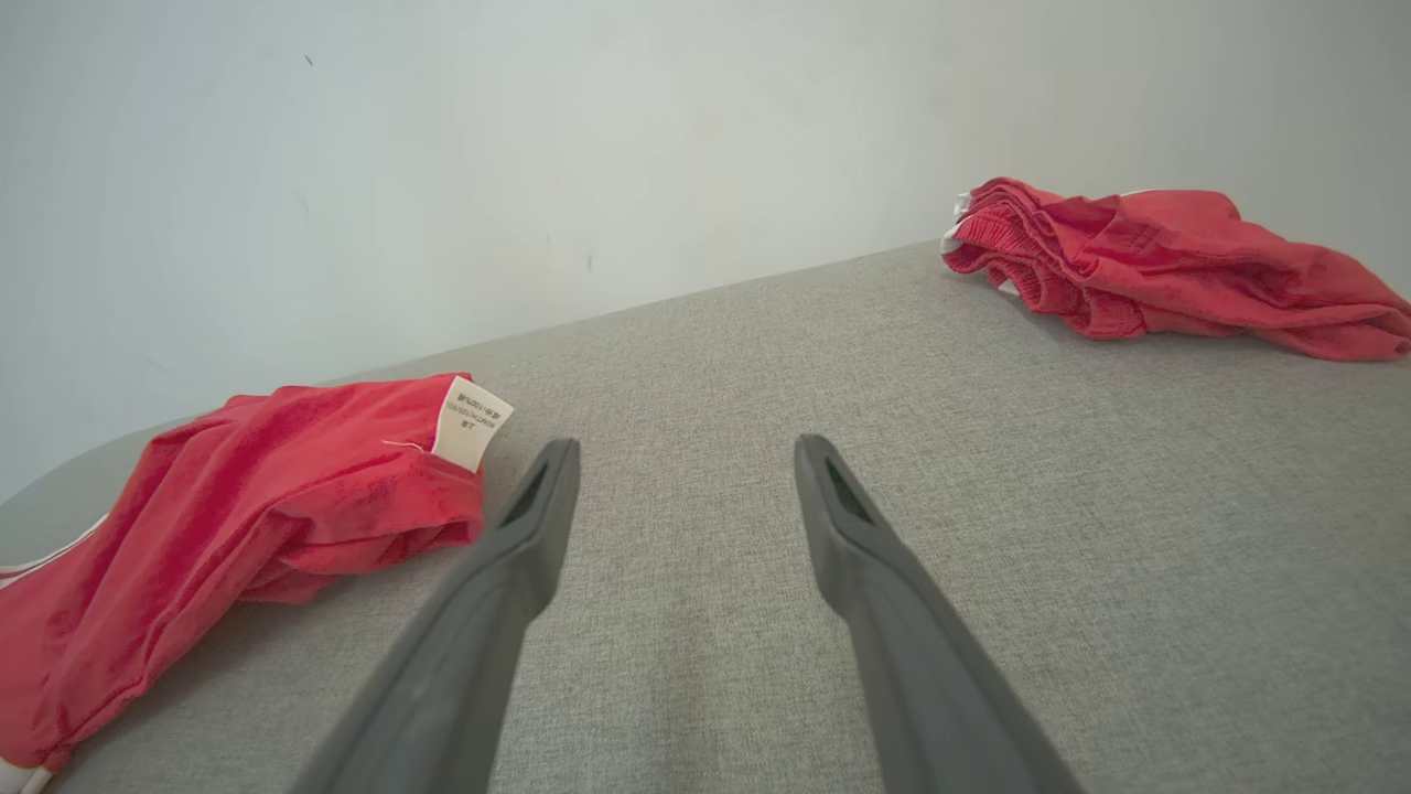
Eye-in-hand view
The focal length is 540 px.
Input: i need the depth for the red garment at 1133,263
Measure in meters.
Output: 0.229 meters
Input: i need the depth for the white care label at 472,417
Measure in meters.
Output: 0.211 meters
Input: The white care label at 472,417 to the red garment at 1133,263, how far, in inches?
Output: 11.3 inches
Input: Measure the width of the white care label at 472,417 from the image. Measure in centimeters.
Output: 2.2 centimeters
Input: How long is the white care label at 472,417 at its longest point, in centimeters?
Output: 3.2 centimeters
